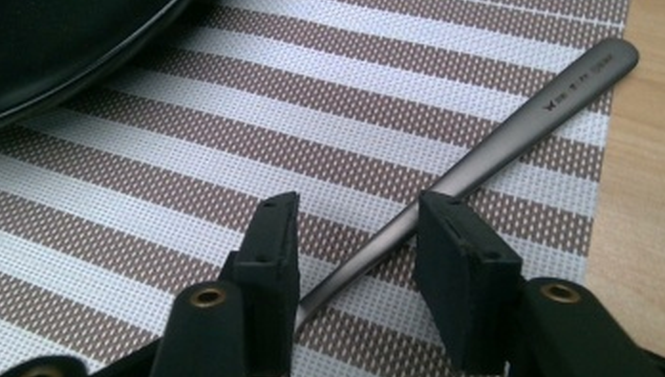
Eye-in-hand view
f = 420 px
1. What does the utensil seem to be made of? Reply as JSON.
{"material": "metal"}
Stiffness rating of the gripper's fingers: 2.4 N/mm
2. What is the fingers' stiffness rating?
2.4 N/mm
3. How far into the scene is the slim matte-grey metal utensil handle at (493, 148), counting from the camera in m? A rough figure will do. Format: JSON
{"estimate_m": 0.12}
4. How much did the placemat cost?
The photo can't show what the placemat cost.
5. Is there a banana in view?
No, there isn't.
6. the brown-and-white striped woven placemat at (157, 284) further from lens than the spot at (532, 320)
Format: JSON
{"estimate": true}
